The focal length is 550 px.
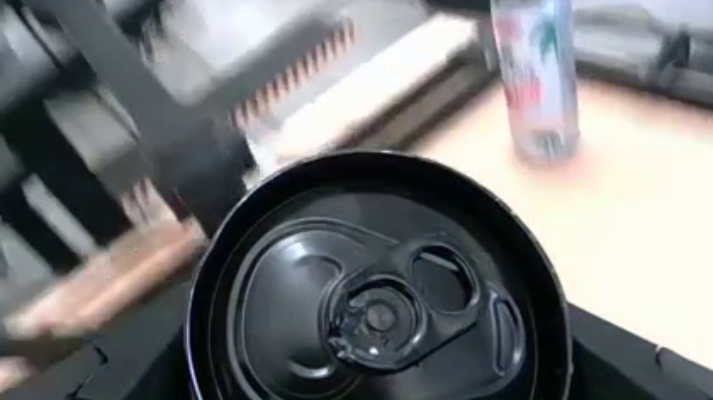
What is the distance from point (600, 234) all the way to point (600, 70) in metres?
0.213

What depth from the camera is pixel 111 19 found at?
50.2 centimetres

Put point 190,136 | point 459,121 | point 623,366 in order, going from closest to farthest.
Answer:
point 623,366 → point 190,136 → point 459,121

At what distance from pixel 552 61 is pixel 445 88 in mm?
200

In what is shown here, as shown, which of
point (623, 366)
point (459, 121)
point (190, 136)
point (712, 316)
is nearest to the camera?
point (623, 366)

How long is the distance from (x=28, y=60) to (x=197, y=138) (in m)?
0.422

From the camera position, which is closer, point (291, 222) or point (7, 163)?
point (291, 222)

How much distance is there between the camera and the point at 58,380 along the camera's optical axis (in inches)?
2.40

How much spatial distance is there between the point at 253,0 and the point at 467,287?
3493 millimetres

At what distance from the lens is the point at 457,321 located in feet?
0.257

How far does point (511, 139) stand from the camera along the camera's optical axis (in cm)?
53.1

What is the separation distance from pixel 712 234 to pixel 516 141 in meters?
0.170

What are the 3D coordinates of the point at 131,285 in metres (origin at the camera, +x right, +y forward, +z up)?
(-0.231, 0.547, -0.088)

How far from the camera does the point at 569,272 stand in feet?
1.400

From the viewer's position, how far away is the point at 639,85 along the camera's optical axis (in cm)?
54.6

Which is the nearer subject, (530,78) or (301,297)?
(301,297)

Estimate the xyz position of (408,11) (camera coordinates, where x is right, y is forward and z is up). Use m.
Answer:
(0.245, 2.724, 0.918)

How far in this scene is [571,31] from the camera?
17.32 inches

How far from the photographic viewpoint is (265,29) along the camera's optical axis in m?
2.927

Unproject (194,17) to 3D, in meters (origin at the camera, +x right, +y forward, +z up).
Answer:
(-1.017, 3.385, 1.141)

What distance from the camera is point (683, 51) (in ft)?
1.770

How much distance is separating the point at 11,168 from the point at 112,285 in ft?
0.900

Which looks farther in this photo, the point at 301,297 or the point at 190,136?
the point at 190,136
